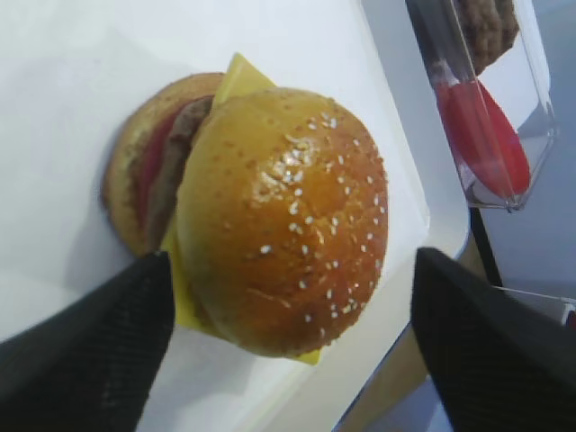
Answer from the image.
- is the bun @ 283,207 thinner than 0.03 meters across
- Nope.
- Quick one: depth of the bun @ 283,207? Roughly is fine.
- 5 inches.
